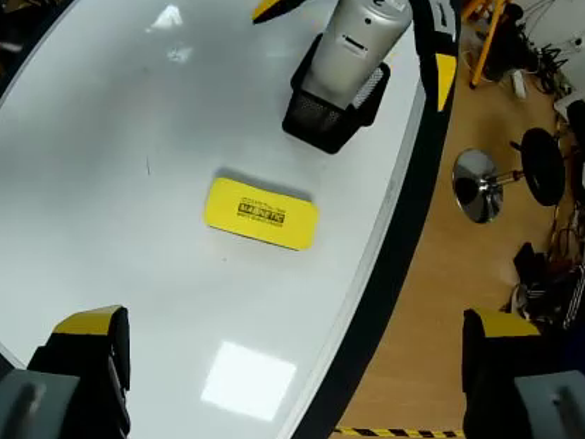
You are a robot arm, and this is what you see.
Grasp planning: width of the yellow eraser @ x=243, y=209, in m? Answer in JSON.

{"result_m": 0.045}

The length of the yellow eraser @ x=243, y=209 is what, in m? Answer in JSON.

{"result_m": 0.109}

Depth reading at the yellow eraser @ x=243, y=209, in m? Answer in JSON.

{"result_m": 0.283}

